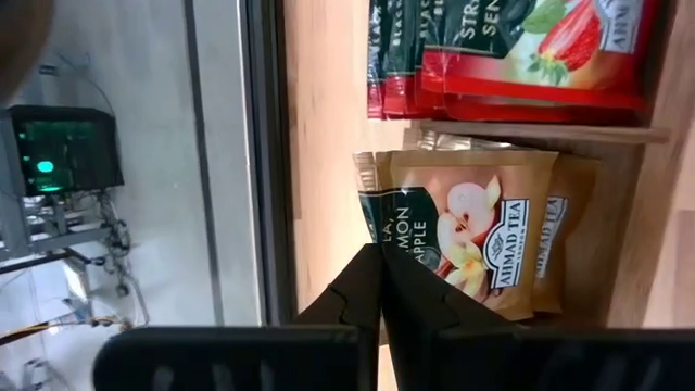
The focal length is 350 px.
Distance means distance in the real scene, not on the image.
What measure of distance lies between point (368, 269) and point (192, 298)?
223.4cm

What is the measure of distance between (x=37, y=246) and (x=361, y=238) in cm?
254.2

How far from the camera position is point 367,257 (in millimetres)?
92

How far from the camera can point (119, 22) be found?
2007 mm

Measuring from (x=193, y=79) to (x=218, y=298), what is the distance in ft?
3.703

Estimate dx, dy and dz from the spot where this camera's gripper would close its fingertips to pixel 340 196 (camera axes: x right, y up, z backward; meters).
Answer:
(-0.016, 0.021, -0.106)

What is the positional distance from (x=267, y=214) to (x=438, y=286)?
0.173 metres

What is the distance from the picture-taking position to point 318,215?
22.8 centimetres

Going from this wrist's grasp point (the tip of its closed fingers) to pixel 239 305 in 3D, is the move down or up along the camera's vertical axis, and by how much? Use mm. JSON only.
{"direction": "down", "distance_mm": 521}

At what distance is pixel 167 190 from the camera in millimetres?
1991

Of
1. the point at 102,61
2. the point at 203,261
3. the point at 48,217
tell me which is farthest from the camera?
the point at 102,61

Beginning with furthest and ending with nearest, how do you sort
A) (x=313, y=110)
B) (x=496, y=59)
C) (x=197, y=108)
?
(x=197, y=108)
(x=313, y=110)
(x=496, y=59)

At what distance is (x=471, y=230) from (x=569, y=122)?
0.045 meters

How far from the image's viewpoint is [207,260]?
1.881 m

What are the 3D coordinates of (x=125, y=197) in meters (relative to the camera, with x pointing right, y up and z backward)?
(-1.459, 0.016, -2.271)

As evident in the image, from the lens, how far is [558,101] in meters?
0.103

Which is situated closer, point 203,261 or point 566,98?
point 566,98

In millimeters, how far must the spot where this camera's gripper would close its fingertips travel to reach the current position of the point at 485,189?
39

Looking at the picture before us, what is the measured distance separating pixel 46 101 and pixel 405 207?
3.593m

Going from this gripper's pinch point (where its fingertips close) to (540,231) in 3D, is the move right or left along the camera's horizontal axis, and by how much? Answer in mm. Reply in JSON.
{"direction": "right", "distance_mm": 53}

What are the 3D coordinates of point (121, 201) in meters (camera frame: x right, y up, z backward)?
(-1.510, -0.013, -2.304)

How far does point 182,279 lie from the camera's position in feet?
6.769

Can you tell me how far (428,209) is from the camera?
10.7 centimetres

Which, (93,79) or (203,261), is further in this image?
(93,79)

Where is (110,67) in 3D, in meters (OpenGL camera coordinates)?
(-1.475, 0.810, -2.143)

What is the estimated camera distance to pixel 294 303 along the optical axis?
0.253 meters

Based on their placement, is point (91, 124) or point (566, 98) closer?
point (566, 98)
